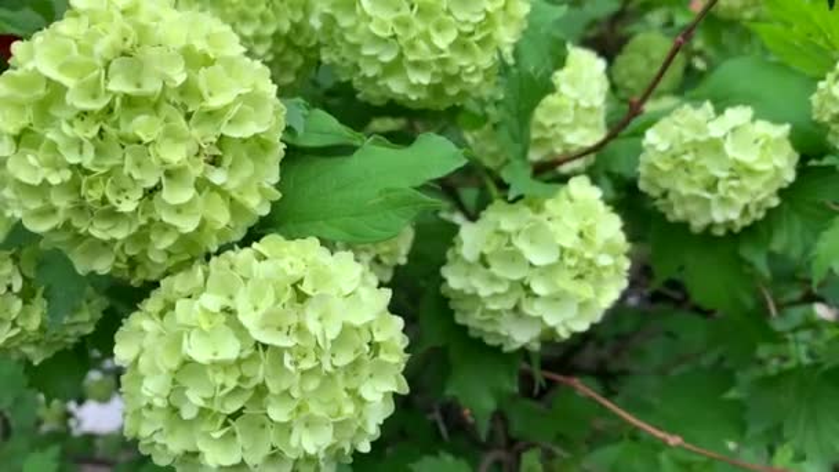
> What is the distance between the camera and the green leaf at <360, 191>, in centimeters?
62.1
